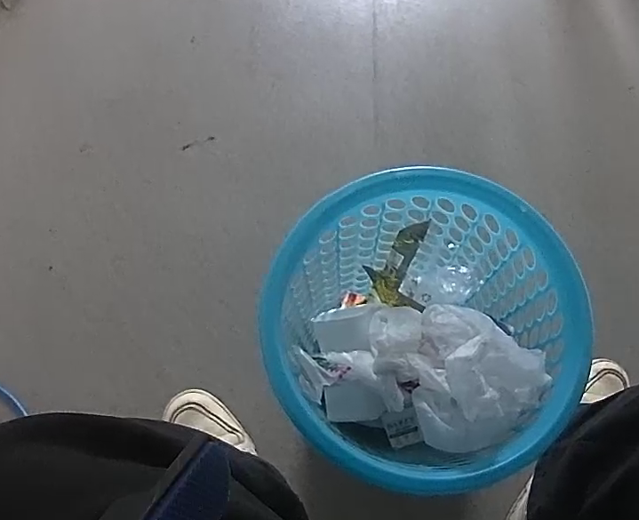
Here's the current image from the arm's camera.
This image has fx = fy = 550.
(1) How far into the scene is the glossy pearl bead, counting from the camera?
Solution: No glossy pearl bead in this image
(2) Give me the depth of the green-yellow wrapper.
Solution: 53.4cm
